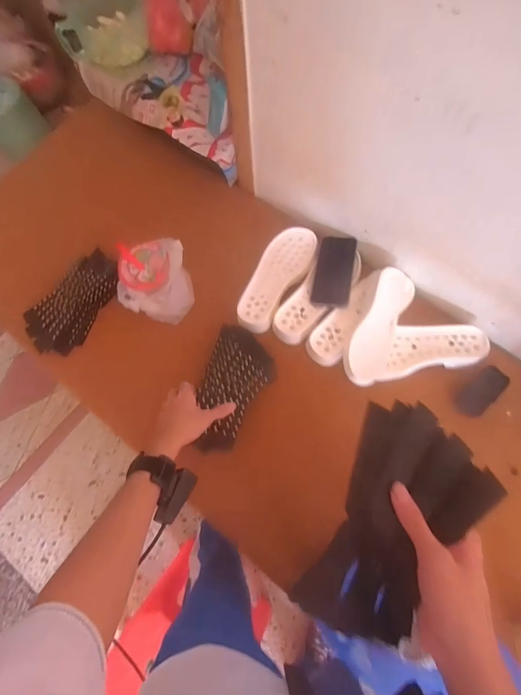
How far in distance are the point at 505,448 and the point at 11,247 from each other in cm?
129.3

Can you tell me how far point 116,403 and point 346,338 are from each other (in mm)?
533

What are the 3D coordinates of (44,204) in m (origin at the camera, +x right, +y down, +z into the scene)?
(-0.596, -0.395, 1.022)

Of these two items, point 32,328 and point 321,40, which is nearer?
point 321,40

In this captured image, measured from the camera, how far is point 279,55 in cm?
63.4

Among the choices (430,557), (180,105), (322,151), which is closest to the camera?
(430,557)

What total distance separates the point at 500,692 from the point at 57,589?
0.365 meters

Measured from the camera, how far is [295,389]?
0.753 m

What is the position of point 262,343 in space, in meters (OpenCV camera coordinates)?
(0.004, -0.008, 0.767)

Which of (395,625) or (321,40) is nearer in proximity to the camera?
(395,625)

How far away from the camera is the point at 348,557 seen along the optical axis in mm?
346

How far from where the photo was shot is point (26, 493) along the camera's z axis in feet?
4.580

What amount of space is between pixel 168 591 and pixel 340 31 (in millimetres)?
1240

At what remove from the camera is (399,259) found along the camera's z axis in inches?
30.70

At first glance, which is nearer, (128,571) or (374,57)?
(128,571)

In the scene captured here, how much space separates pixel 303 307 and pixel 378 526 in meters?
0.495

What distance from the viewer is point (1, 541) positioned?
1.343 m

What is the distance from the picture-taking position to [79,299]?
774 millimetres

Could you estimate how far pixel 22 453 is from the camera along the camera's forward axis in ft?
4.754

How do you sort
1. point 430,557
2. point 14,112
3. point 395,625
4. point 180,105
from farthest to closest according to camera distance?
1. point 14,112
2. point 180,105
3. point 395,625
4. point 430,557

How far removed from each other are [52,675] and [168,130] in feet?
2.964

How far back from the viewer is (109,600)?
35.7 cm

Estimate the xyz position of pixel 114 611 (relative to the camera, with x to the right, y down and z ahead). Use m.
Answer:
(-0.140, 0.253, 0.354)
